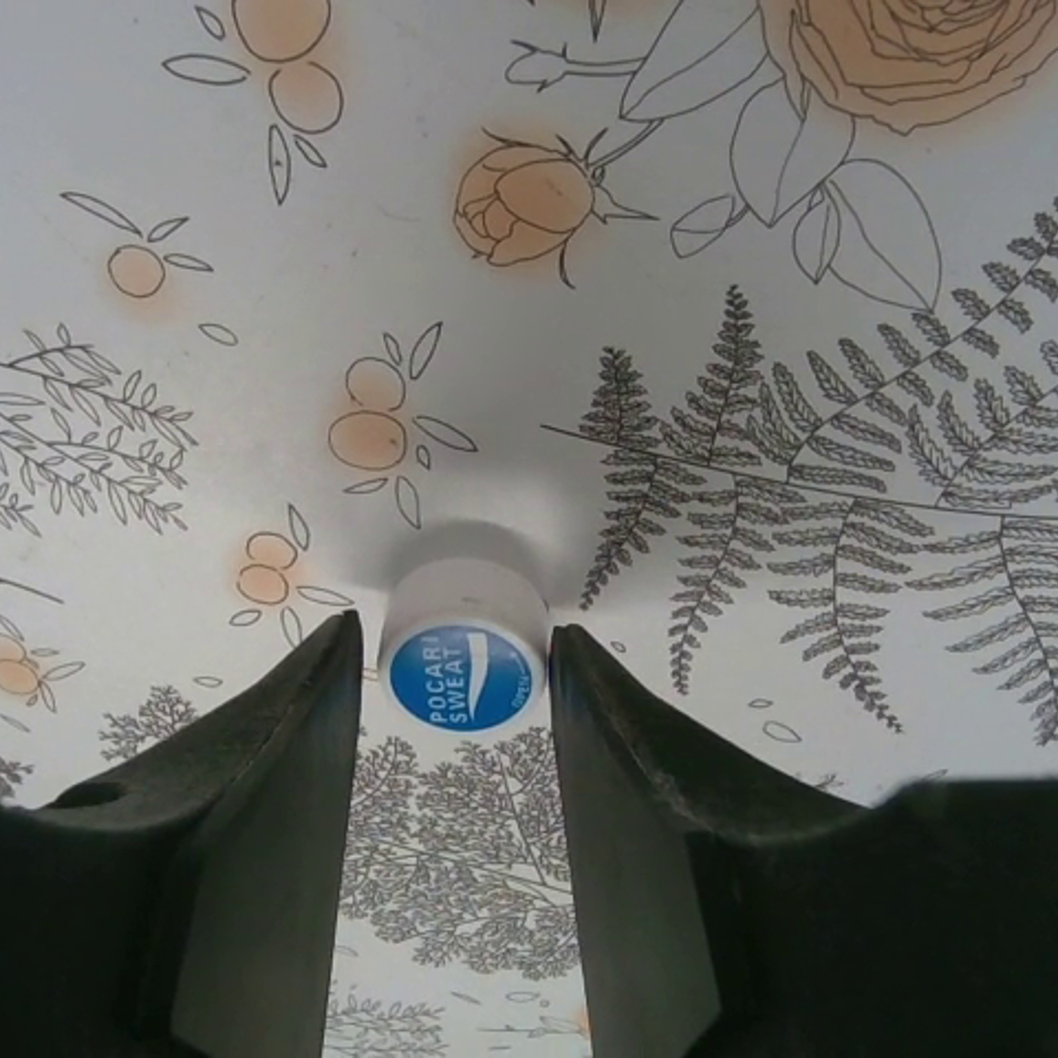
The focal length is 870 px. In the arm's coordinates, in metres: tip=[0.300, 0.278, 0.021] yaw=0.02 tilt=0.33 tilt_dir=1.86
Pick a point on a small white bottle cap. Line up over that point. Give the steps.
Small white bottle cap: at (468, 622)
Spot straight below the gripper: (454, 636)
Gap right in the picture ≈ 0.003 m
Gap up in the picture ≈ 0.011 m
Picture right, in the arm's axes = (cos(yaw), sin(yaw)) = (cos(0.02), sin(0.02)) = (1.000, 0.020)
Picture up, in the arm's axes = (-sin(yaw), cos(yaw)) = (-0.020, 1.000)
Move = gap right × picture right + gap up × picture up = 0.003 × (1.000, 0.020) + 0.011 × (-0.020, 1.000) = (0.003, 0.011) m
Target = tip + move = (0.300, 0.278) + (0.003, 0.011) = (0.303, 0.289) m
Length of the move = √(0.003² + 0.011²) = 0.011 m
Lined up before the move (within 0.02 m)? 0.011 < 0.02, so yes
